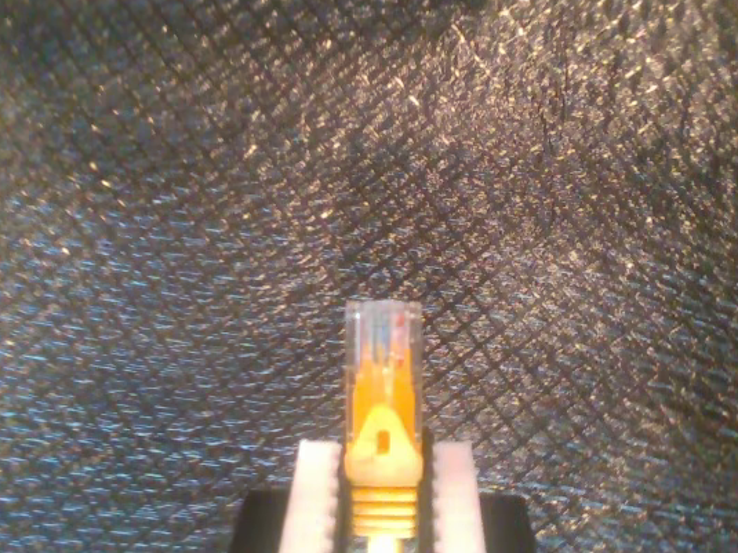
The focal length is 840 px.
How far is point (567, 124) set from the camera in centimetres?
30.0

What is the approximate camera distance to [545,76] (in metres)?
0.301

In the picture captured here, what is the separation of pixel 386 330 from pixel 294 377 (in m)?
0.187

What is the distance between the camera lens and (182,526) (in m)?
0.303

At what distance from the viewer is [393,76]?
1.005ft

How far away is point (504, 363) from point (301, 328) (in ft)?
0.243

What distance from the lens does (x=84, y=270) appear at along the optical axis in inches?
12.36

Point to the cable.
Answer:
(382, 415)

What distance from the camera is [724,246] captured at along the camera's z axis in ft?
0.965

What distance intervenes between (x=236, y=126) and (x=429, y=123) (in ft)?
0.233

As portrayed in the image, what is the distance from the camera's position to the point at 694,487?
0.959 feet

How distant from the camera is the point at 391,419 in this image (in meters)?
0.121

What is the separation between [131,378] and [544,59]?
189 millimetres

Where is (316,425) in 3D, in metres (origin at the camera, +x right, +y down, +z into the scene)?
(-0.019, 0.054, 0.303)

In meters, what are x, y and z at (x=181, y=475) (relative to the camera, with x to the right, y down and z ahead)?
(-0.067, 0.071, 0.305)
